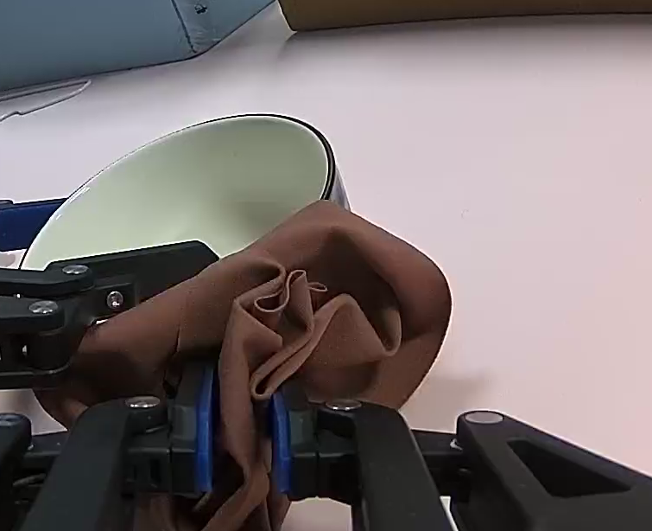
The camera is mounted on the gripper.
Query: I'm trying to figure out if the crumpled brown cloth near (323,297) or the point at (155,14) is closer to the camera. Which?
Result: The crumpled brown cloth near (323,297), by the look of it.
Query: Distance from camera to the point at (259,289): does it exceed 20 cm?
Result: No.
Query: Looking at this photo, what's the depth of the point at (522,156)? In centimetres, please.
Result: 26.3 cm, roughly.
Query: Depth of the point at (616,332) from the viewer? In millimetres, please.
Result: Approximately 180 mm.
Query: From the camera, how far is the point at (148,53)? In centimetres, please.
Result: Looks like 51.8 cm.
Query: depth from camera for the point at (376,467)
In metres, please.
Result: I'd estimate 0.079 m.
